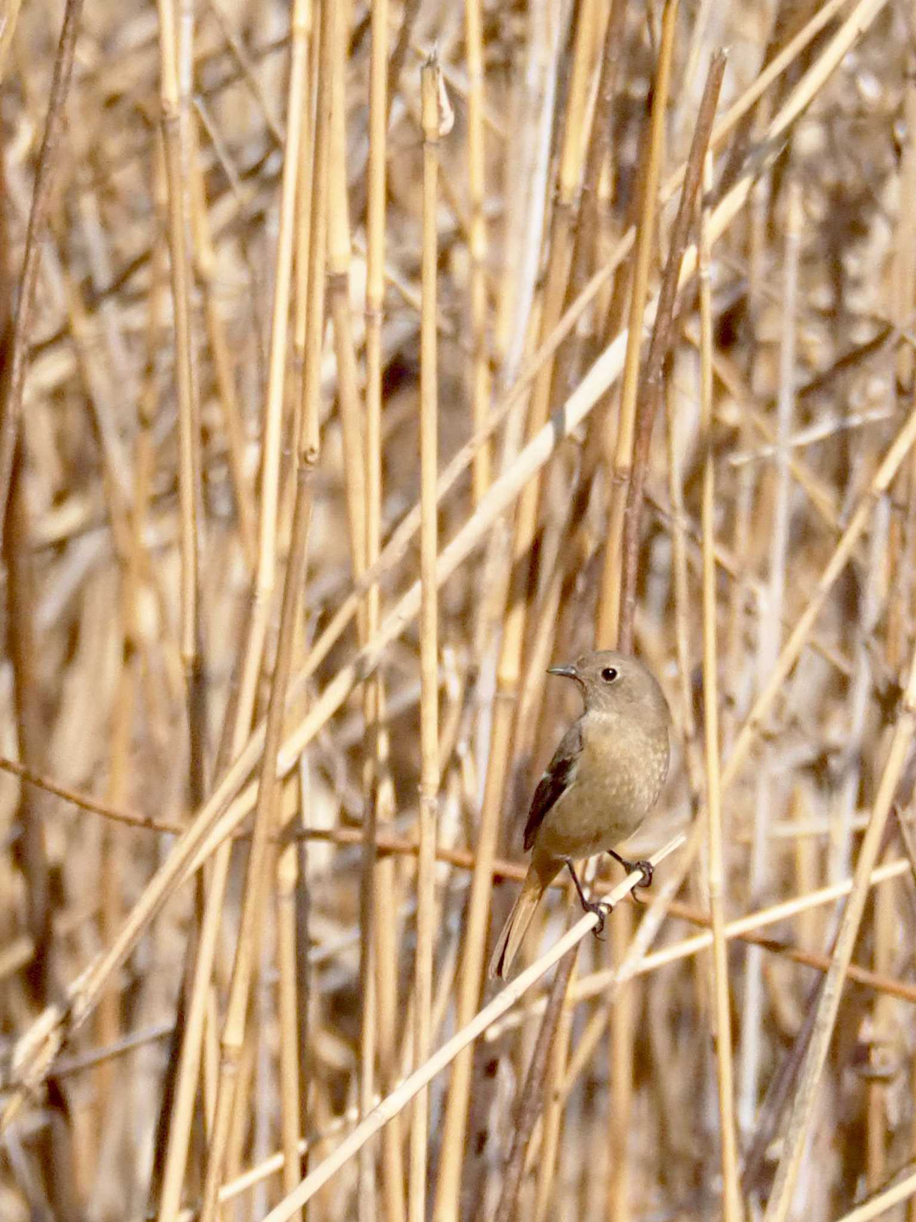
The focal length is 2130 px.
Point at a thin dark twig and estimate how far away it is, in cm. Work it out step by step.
Location: (662, 345)
Edges: (618, 643), (716, 52)
Apparent size = sqrt((716 - 618)^2 + (643 - 52)^2) = 599 px
True size ≈ 20.3 cm
Depth = focal length * true size / apparent size = 2130 * 20.3 / 599 = 72.2 cm
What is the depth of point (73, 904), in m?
1.064
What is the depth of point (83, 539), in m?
1.109
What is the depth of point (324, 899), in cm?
113.5
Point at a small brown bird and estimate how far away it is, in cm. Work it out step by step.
Location: (592, 783)
Edges: (505, 977), (641, 664)
Apparent size = sqrt((641 - 505)^2 + (977 - 664)^2) = 341 px
True size ≈ 13.8 cm
Depth = focal length * true size / apparent size = 2130 * 13.8 / 341 = 86.2 cm
